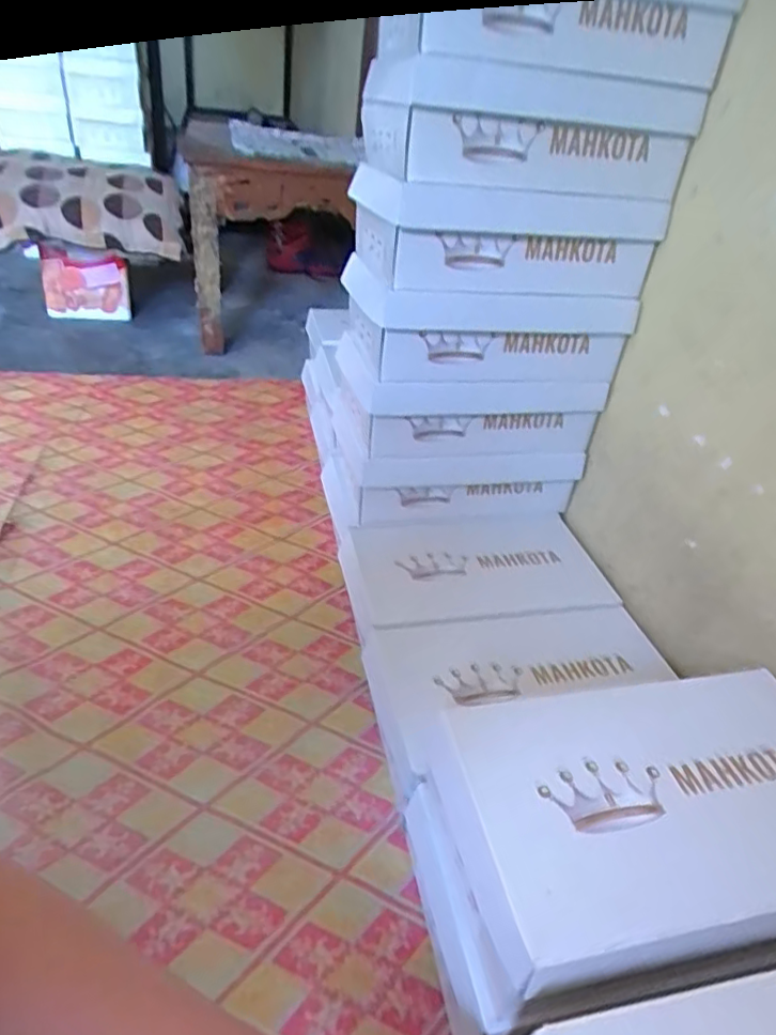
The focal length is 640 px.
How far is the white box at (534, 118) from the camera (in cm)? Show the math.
Endpoints: (362, 110), (696, 136)
Physical size ≈ 34.0 cm
Size in the image = √((696 - 362)² + (136 - 110)²) = 335 px
Depth = focal length × physical size / size in the image = 640 × 34.0 / 335 = 65.0 cm
